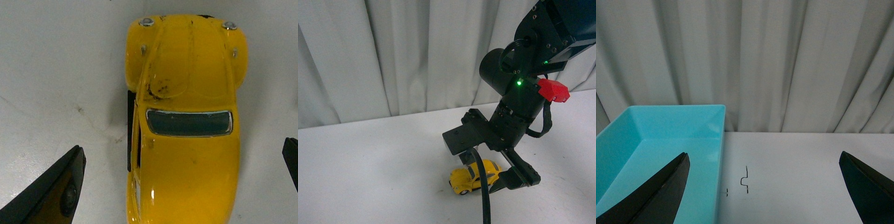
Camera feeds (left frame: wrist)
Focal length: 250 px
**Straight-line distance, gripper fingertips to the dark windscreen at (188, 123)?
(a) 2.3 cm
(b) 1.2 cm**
(a) 2.3 cm

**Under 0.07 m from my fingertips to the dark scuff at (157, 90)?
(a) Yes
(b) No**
(a) Yes

